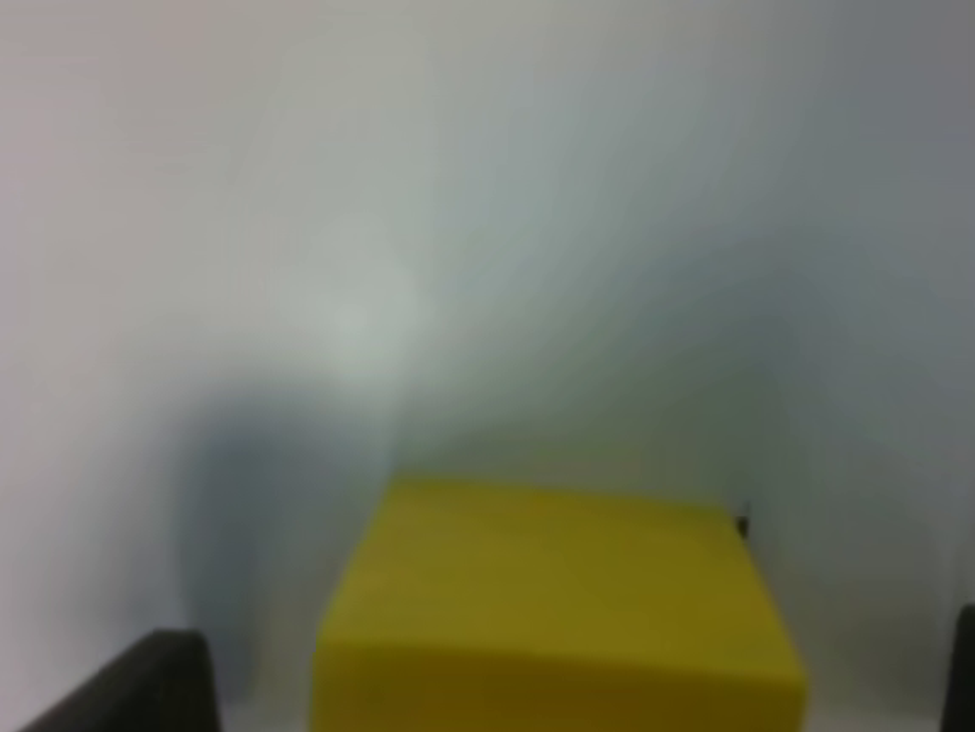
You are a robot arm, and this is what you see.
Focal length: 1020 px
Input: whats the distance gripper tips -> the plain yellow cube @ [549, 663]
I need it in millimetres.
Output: 34 mm away.
